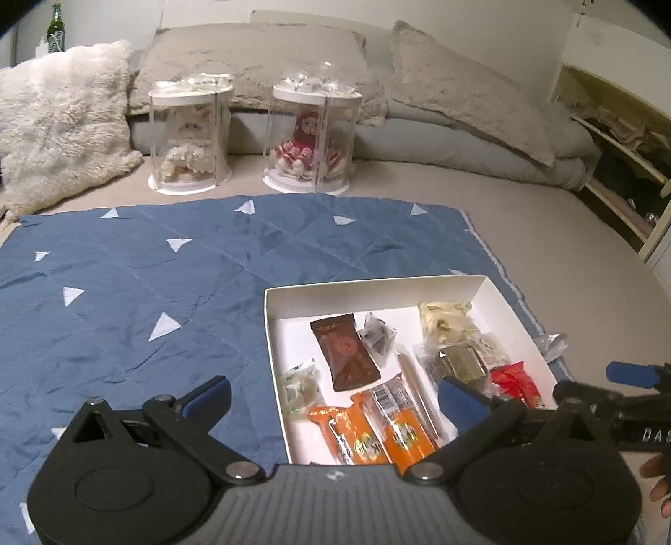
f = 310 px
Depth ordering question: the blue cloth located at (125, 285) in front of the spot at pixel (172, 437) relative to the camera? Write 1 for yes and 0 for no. 0
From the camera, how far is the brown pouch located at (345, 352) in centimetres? Approx. 35.1 cm
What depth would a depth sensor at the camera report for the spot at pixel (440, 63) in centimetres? Approx. 77.9 cm
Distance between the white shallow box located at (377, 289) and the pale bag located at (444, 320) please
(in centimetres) Approx. 9.5 cm
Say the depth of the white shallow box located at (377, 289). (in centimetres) Approx. 39.7 cm
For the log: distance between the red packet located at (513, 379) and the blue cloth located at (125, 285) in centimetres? Approx. 53.5 cm
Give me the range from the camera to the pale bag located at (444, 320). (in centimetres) Approx. 37.9 cm
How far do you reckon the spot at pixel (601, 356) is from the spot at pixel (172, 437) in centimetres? Approx. 68.5 cm
